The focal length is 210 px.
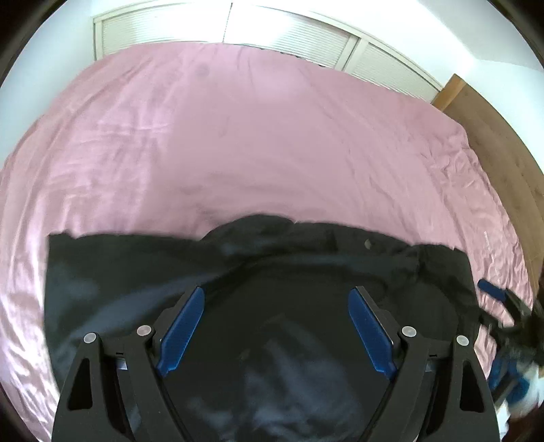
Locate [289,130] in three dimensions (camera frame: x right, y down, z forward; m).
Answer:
(0.031, -0.212, 0.406)

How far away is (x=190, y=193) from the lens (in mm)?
273

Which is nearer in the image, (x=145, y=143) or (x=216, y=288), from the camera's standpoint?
(x=216, y=288)

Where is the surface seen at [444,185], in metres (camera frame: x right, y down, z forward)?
(0.563, -0.154, 0.515)

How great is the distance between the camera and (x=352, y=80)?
651mm

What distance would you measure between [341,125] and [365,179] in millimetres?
176

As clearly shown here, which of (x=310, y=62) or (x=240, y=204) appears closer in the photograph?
(x=240, y=204)

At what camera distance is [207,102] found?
0.38 meters

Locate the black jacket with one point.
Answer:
[306,272]

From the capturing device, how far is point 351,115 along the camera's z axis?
0.52m

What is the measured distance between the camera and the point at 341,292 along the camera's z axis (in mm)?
208

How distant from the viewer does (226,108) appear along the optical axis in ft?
1.26

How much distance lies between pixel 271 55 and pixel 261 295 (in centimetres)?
83.6

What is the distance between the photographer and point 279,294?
7.68 inches

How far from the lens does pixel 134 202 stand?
0.788 feet

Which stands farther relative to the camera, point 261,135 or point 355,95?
point 355,95

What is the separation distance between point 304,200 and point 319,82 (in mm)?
515

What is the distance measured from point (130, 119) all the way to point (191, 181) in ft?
0.75
